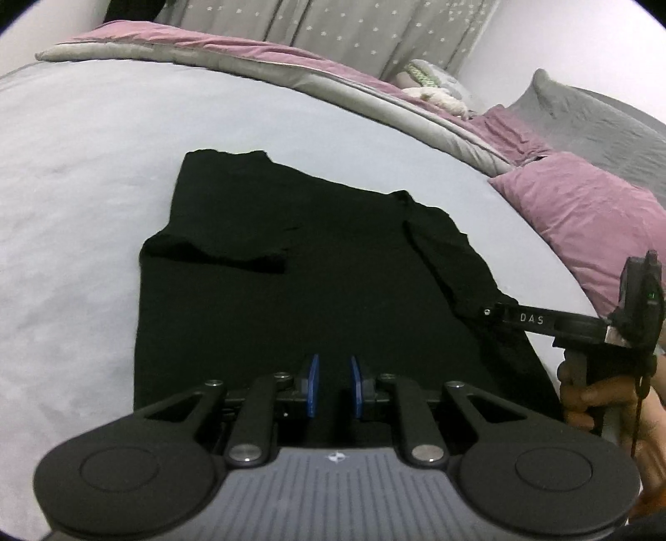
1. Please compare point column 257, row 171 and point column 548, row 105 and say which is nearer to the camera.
Point column 257, row 171 is closest.
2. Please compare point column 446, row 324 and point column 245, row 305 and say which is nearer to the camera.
Point column 245, row 305 is closest.
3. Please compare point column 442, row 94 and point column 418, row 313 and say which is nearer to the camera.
Point column 418, row 313 is closest.
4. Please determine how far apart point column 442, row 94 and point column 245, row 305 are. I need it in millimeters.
Somewhere around 1131 mm.
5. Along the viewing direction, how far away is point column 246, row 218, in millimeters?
That's 248 mm.
